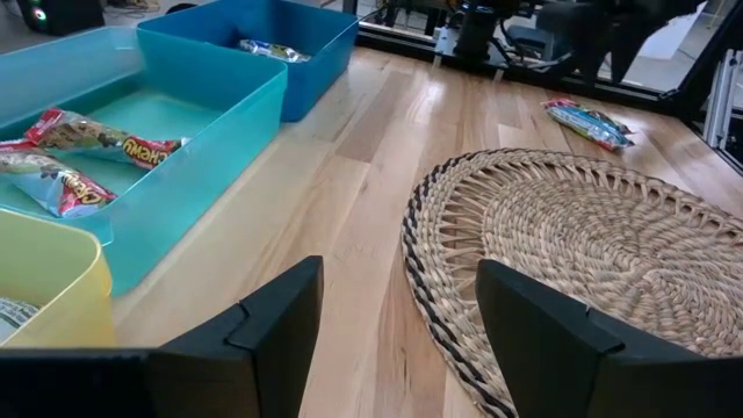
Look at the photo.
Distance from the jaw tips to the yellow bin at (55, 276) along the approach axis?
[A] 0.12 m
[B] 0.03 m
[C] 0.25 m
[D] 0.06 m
D
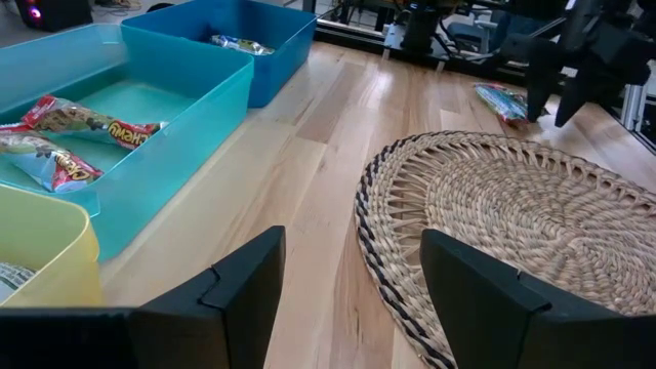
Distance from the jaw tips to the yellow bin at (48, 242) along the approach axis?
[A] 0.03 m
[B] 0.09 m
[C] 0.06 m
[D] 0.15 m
C
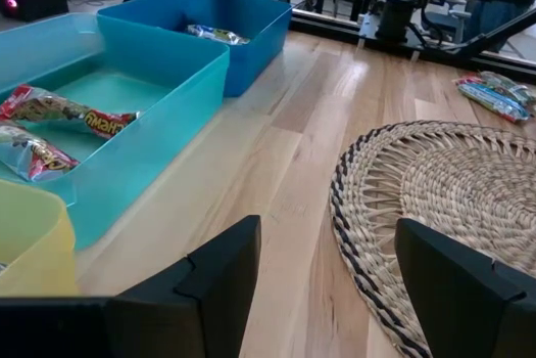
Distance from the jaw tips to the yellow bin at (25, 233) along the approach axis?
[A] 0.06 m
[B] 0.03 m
A
